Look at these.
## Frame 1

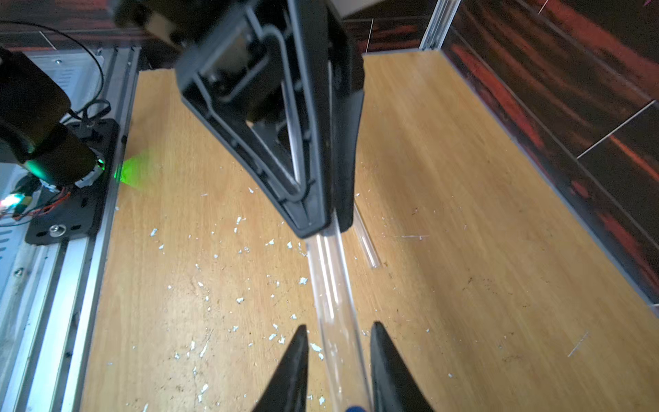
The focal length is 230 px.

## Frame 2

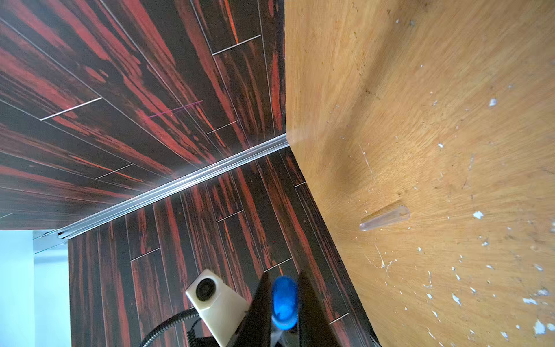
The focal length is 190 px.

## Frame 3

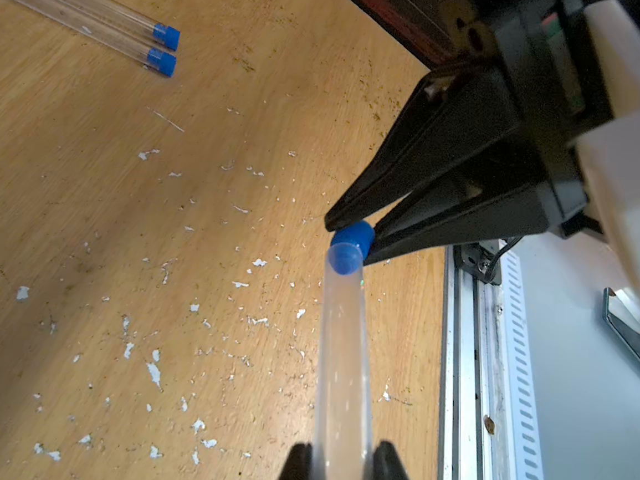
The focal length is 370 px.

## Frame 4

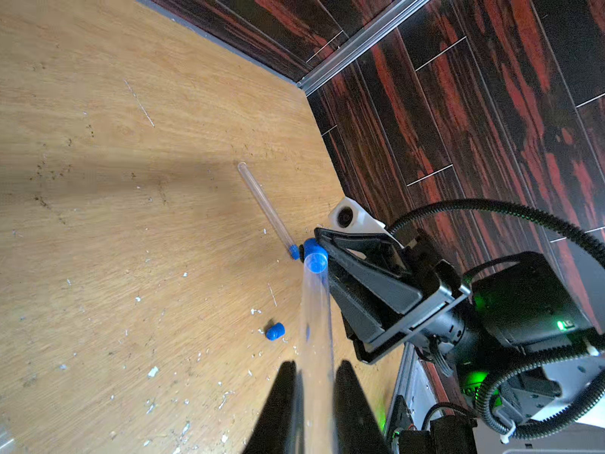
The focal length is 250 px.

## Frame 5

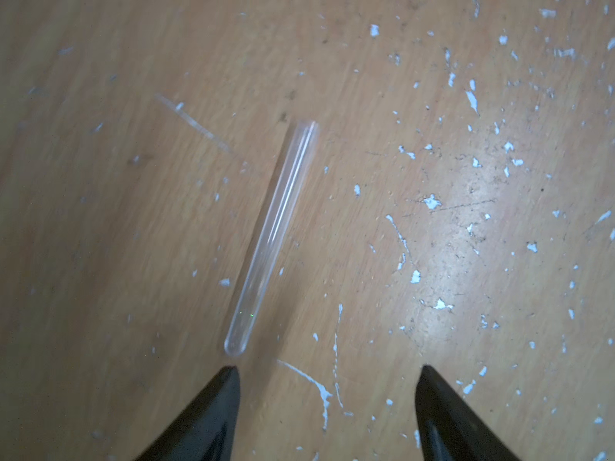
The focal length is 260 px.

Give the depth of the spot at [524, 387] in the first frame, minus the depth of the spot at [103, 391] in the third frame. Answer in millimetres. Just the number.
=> 53
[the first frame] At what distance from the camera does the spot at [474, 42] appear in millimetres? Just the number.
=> 546
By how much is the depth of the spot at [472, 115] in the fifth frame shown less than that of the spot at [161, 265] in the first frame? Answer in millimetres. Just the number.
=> 120
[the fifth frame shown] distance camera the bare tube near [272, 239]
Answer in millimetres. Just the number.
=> 177
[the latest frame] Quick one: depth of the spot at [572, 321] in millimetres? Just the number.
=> 175
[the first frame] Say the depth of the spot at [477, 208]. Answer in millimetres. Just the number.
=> 383
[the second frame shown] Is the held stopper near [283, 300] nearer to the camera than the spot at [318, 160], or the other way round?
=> held stopper near [283, 300]
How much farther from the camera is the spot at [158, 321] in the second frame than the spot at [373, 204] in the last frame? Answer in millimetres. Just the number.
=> 501
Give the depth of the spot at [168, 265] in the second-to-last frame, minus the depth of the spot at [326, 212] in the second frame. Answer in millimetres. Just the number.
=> -356
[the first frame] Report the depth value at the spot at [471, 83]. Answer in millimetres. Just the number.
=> 573
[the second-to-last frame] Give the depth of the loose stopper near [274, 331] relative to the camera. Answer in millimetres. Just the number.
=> 316
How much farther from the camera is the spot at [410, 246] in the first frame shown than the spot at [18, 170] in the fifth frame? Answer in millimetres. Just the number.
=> 159
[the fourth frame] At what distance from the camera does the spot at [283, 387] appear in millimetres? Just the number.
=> 73
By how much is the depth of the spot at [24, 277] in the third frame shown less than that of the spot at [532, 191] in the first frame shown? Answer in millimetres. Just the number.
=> 193
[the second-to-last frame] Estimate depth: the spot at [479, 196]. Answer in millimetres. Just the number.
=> 577
